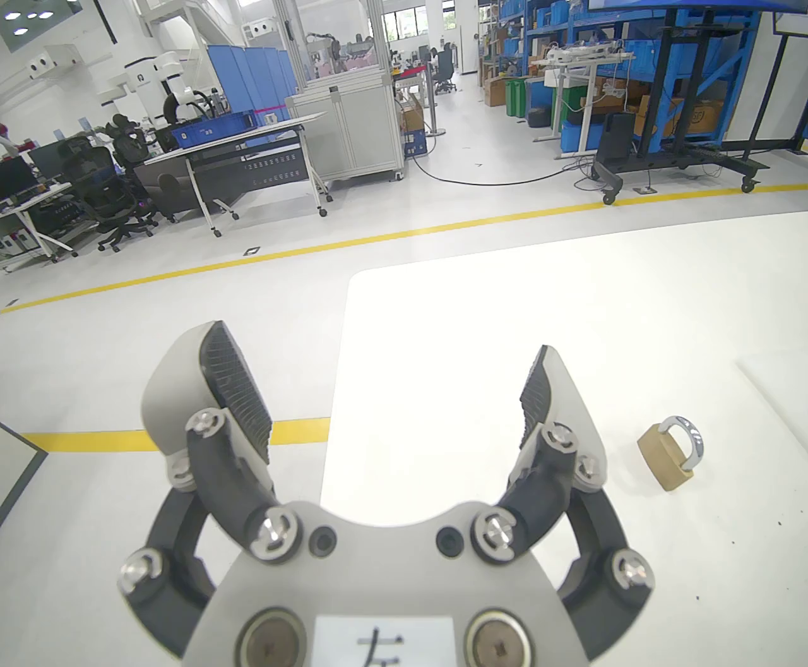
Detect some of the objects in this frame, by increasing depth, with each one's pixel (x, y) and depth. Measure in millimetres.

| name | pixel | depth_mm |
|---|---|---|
| brass padlock | [661, 453] | 229 |
| blue plastic bin | [646, 52] | 1968 |
| black monitor stand | [616, 158] | 2015 |
| blue plastic bin | [199, 132] | 2385 |
| blue plastic bin | [570, 133] | 2747 |
| green bin | [572, 96] | 2800 |
| black office chair | [106, 197] | 2952 |
| cardboard box | [412, 119] | 3561 |
| blue plastic bin | [543, 16] | 3708 |
| blue plastic bin | [510, 45] | 4766 |
| cardboard box | [494, 88] | 4966 |
| black office chair | [444, 74] | 5869 |

